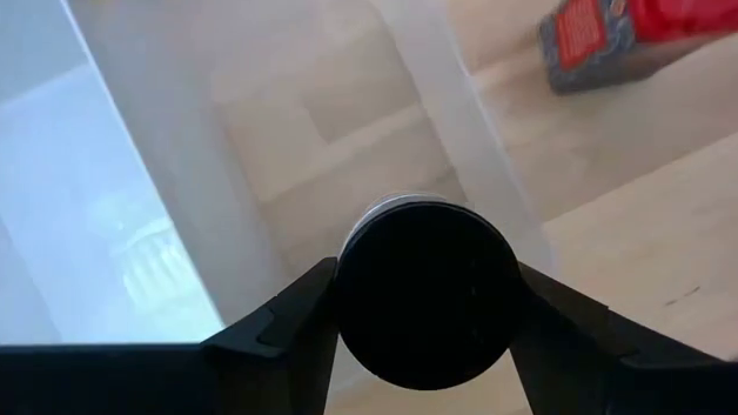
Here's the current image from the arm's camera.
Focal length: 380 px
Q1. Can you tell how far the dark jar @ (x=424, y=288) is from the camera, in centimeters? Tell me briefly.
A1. Roughly 9.0 centimeters from the viewpoint.

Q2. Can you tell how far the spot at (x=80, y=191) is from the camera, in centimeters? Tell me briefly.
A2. Roughly 23.0 centimeters from the viewpoint.

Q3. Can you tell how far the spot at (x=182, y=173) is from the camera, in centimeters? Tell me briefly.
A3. Roughly 22.7 centimeters from the viewpoint.

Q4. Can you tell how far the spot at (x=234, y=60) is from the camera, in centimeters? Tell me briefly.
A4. Roughly 22.6 centimeters from the viewpoint.

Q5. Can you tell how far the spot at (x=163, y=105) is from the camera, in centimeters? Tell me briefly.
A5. Roughly 22.7 centimeters from the viewpoint.

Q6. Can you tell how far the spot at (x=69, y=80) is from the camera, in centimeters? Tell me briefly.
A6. Roughly 22.8 centimeters from the viewpoint.

